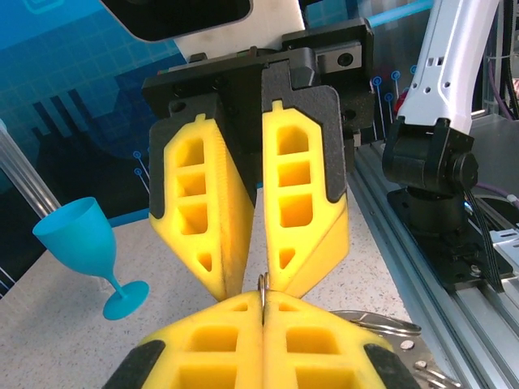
distance from fingertips to the blue goblet at (x=76, y=232)? Roughly is fine.

37 cm

